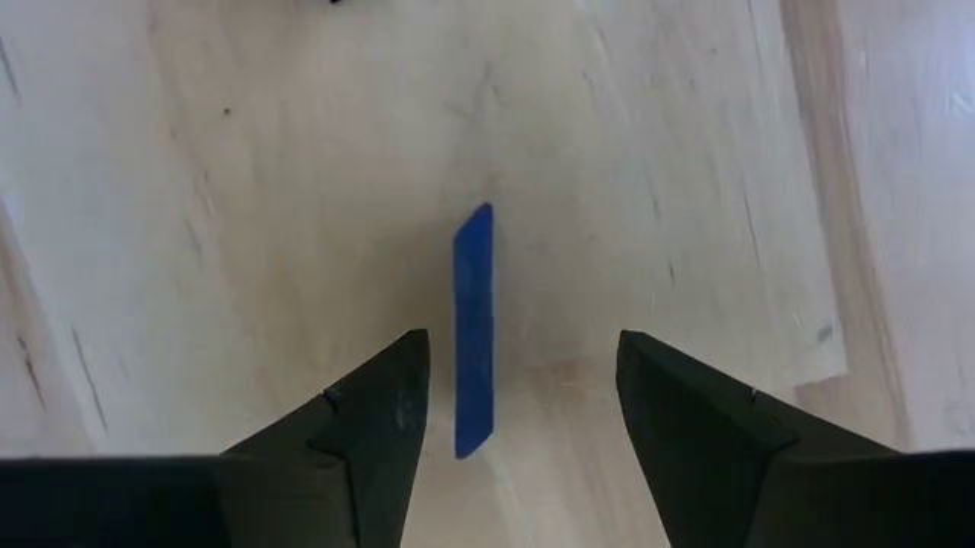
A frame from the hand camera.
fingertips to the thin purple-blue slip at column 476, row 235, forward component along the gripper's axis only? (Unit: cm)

About 0.7 centimeters

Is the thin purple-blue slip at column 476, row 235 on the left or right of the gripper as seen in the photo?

Left

